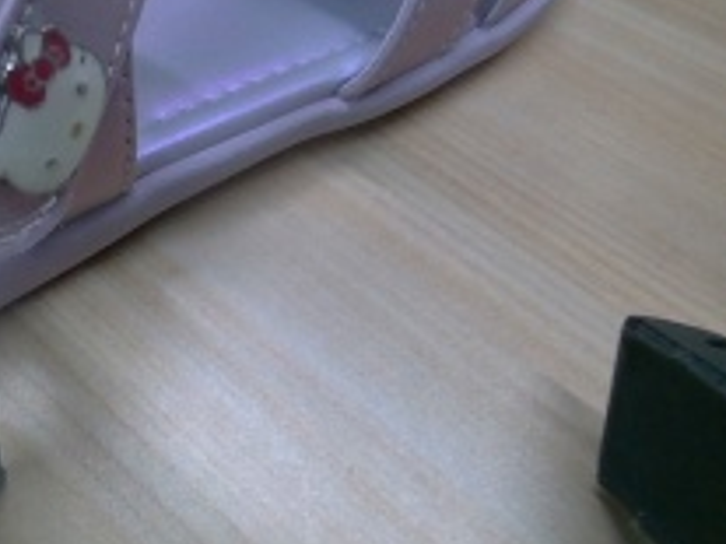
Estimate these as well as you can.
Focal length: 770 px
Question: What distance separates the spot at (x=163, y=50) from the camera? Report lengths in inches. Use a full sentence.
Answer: The depth of the spot at (x=163, y=50) is 4.8 in.

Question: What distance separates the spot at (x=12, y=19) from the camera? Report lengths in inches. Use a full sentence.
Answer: The depth of the spot at (x=12, y=19) is 2.8 in.

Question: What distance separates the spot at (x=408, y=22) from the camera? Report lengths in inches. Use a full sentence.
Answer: The depth of the spot at (x=408, y=22) is 4.8 in.

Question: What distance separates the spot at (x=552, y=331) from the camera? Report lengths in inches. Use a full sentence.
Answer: The depth of the spot at (x=552, y=331) is 4.6 in.

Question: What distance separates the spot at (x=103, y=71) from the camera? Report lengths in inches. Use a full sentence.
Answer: The depth of the spot at (x=103, y=71) is 3.2 in.

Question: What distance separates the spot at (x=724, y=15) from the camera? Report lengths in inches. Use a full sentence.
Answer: The depth of the spot at (x=724, y=15) is 6.3 in.

